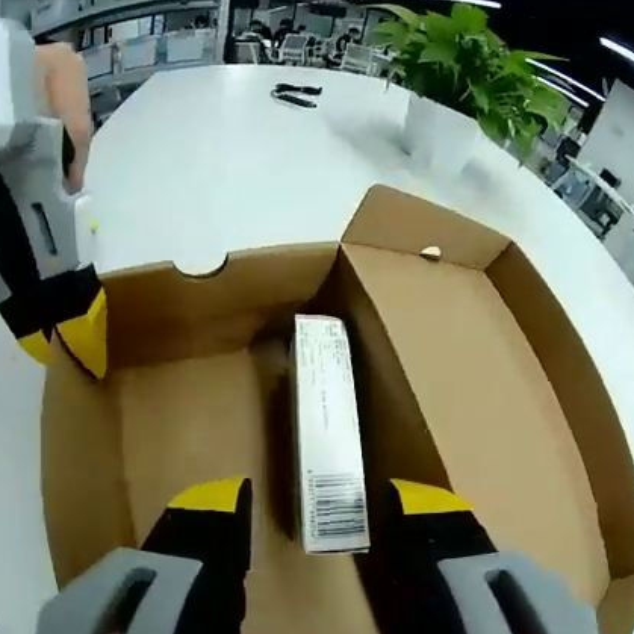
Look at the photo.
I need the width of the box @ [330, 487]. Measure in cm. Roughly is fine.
3 centimetres.
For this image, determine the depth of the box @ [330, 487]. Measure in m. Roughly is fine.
0.12 metres.
